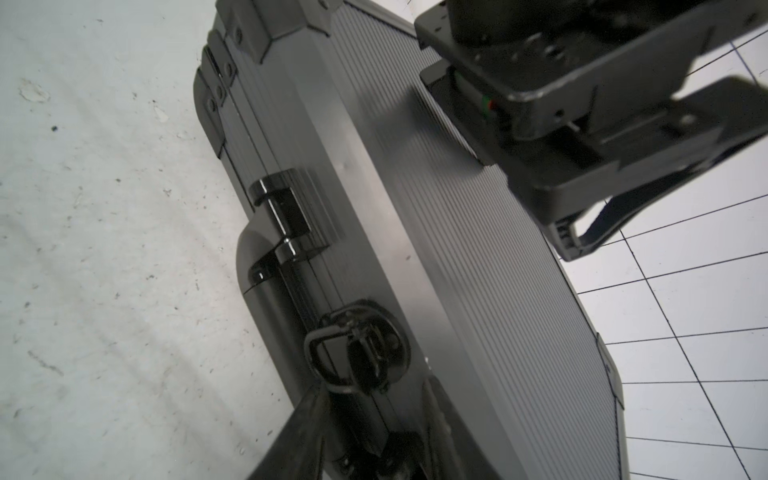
Q1. Can you tell me the distance from the gripper's fingers to the glossy black handle at pixel (257, 266), in cm?
A1. About 8.3 cm

